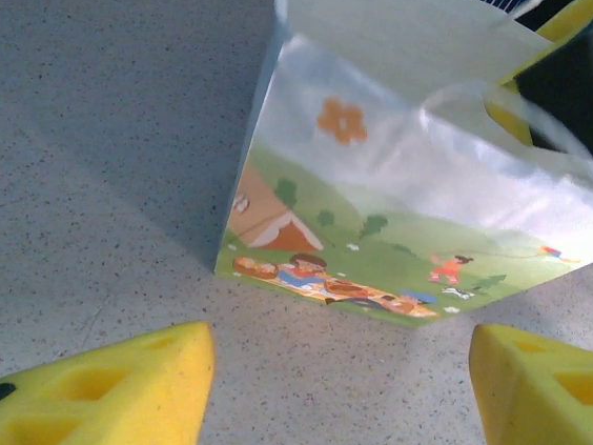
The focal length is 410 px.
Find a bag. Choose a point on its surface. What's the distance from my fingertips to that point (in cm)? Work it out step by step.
Where the fingertips would meet: at (340, 345), depth ≈ 9.3 cm
Bag: at (388, 208), depth ≈ 23.8 cm
Forward = object depth − fingertip depth = 23.8 − 9.3 = 14.5 cm
Right of the fingertips ≈ 3.0 cm
Down from the fingertips ≈ -2.6 cm
Total distance = √(forward² + right² + down²) = √(14.5² + 3.0² + (-2.6)²) = 15.0 cm
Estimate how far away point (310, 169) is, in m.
0.228
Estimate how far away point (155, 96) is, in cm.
46.4
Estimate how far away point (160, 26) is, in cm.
52.7
